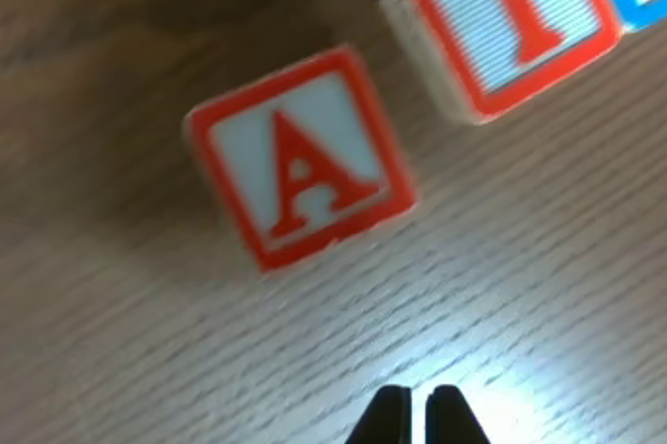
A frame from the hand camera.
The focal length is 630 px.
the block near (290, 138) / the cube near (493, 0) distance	4 centimeters
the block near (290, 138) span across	3 centimeters
